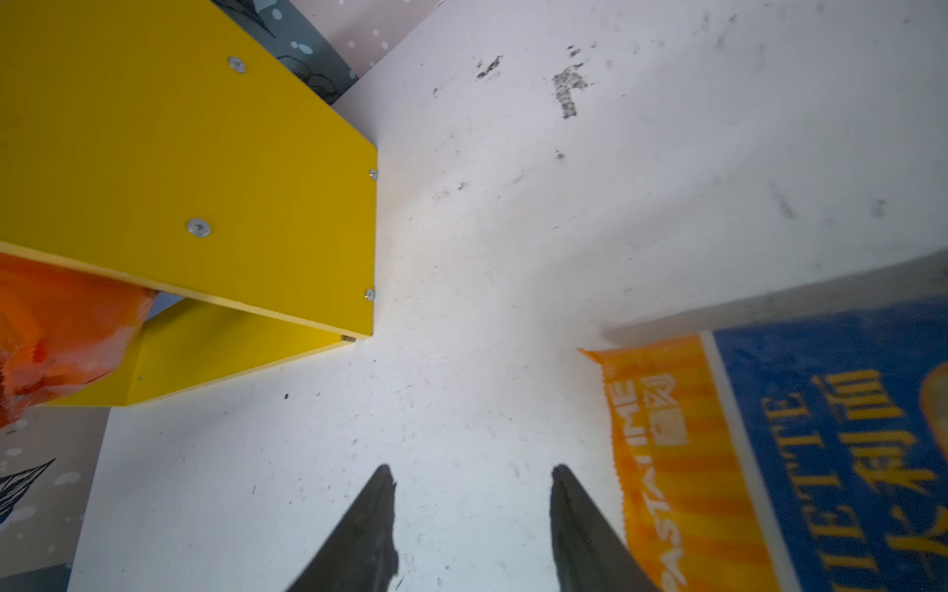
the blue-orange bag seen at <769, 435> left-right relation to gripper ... right
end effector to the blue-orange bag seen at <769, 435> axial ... 1.9 centimetres
